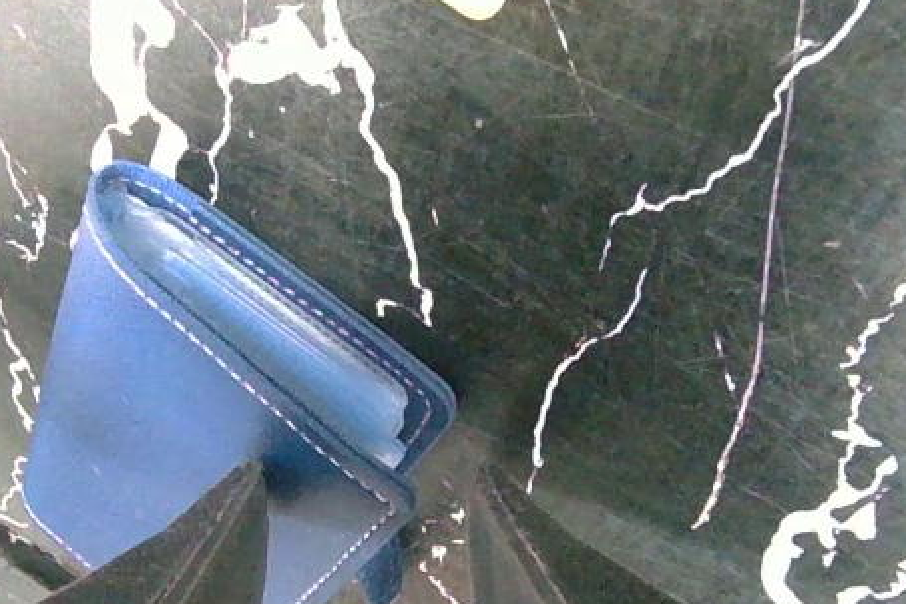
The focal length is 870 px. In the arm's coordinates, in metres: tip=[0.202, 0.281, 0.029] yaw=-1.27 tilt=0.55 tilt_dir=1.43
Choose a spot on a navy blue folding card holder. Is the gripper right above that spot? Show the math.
Navy blue folding card holder: at (184, 391)
Going straight down, the gripper lands at: (365, 476)
Gap right in the picture: about -0.032 m
Gap up in the picture: about 0.010 m
Picture right, in the arm's axes = (cos(yaw), sin(yaw)) = (cos(-1.27), sin(-1.27)) = (0.296, -0.955)
Picture up, in the arm's axes = (-sin(yaw), cos(yaw)) = (0.955, 0.296)
Move = gap right * picture right + gap up * picture up = -0.032 * (0.296, -0.955) + 0.010 * (0.955, 0.296) = (0.000, 0.034) m
Target = tip + move = (0.202, 0.281) + (0.000, 0.034) = (0.202, 0.315) m
Length of the move = sqrt(0.000^2 + 0.034^2) = 0.034 m
Lined up (within 0.02 m)? 0.034 >= 0.02, so no
